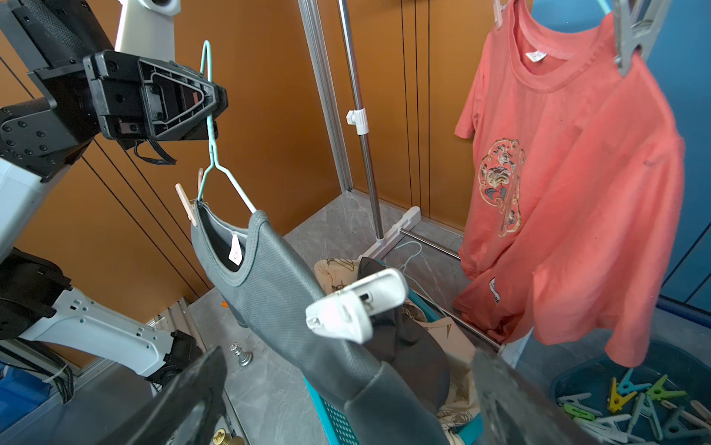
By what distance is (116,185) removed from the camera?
0.611 m

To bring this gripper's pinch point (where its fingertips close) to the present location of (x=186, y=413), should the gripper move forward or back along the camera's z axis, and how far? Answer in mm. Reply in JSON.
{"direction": "back", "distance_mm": 21}

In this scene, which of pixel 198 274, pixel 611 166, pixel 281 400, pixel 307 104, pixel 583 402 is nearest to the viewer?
pixel 611 166

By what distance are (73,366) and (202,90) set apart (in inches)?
33.99

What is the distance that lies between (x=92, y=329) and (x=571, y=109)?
0.694 m

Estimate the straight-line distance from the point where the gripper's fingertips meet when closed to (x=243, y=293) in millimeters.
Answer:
142

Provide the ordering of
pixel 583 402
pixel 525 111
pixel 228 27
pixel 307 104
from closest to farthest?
1. pixel 525 111
2. pixel 583 402
3. pixel 228 27
4. pixel 307 104

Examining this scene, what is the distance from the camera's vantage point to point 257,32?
0.711 meters

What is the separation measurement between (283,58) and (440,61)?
0.479 meters

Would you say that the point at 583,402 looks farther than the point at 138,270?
No

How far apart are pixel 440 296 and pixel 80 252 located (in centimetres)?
89.4

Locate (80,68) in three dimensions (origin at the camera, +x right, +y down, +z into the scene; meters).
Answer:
(-0.263, -0.137, 0.245)

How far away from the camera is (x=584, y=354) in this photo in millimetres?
476

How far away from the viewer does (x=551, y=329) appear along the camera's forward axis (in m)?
0.259

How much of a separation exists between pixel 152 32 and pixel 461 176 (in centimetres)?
69.0

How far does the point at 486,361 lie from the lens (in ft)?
0.283

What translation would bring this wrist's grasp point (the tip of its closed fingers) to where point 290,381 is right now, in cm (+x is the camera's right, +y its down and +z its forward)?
(-12.6, 28.4, 45.3)

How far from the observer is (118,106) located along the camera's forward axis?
217 mm

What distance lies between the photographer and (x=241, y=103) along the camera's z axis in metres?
0.740

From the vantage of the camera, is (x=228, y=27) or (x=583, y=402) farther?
(x=228, y=27)

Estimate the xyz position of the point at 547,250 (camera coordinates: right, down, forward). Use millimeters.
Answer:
(239, 37, 297)

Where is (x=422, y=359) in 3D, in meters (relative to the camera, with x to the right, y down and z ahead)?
(0.123, 0.219, 0.412)

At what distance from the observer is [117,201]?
0.623 metres

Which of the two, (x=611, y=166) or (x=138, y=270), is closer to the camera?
(x=611, y=166)

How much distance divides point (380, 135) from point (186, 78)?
27.46 inches

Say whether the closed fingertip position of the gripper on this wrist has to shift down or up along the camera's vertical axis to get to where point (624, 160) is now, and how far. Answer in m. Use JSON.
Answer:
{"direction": "up", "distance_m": 0.090}

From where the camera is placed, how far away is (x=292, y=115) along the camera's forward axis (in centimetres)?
86.0
